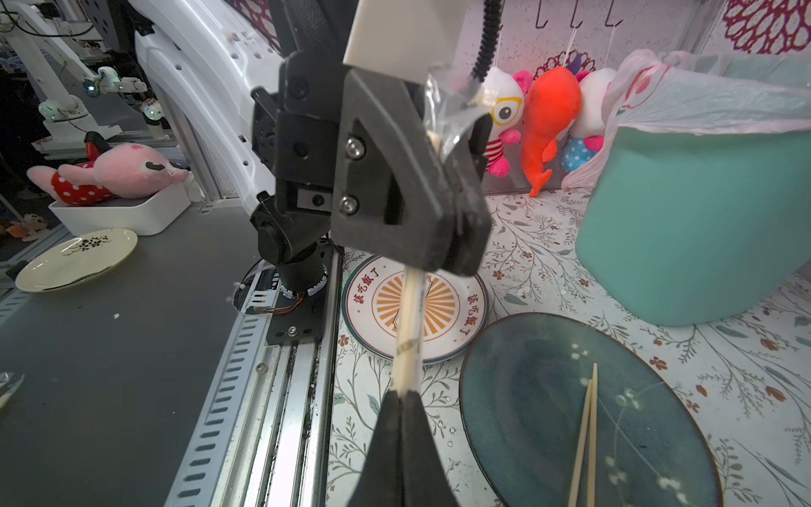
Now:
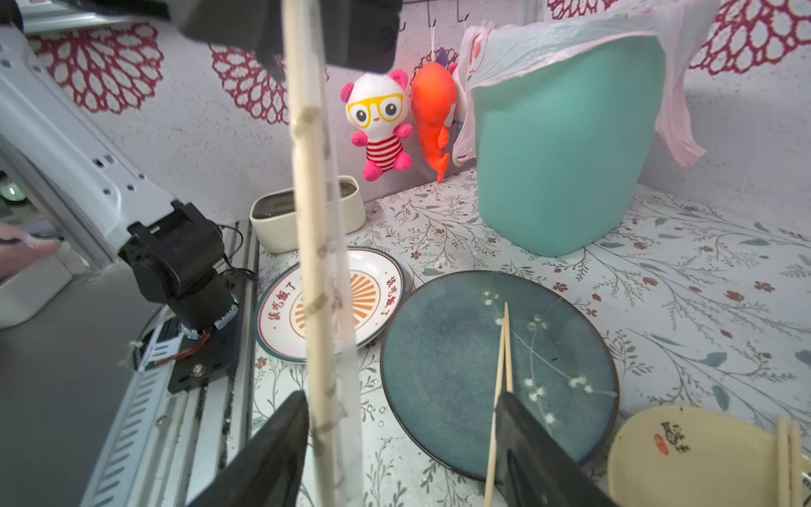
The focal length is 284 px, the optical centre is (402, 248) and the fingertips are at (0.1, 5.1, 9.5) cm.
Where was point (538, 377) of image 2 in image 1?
[622, 459]
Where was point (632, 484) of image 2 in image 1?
out of view
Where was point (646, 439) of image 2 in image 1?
out of view
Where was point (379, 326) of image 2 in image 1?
[458, 345]
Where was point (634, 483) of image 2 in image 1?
out of view
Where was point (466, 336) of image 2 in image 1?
[546, 385]
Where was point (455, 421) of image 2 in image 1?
[527, 474]
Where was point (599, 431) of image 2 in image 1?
out of view
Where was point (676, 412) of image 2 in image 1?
out of view
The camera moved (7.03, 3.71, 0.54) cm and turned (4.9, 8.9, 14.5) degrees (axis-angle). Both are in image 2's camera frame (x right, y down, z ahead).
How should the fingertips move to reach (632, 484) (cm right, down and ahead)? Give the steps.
Same point in image 1: out of view, so can't triangulate
Estimated depth ≈ 19.9 cm
Right of the camera ≈ 16.2 cm
Down from the camera ≈ 15.5 cm
Offset = (right, down, depth) − fingertips = (16.2, 15.5, 19.9) − (0.1, 5.1, 9.5) = (16.1, 10.4, 10.4) cm
Would closing now pinch that exact spot? no
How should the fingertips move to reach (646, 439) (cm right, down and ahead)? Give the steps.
Same point in image 1: out of view, so can't triangulate
Estimated depth ≈ 21.7 cm
Right of the camera ≈ 18.7 cm
Down from the camera ≈ 13.7 cm
Offset = (right, down, depth) − fingertips = (18.7, 13.7, 21.7) − (0.1, 5.1, 9.5) = (18.6, 8.6, 12.2) cm
Would closing now pinch that exact spot? no
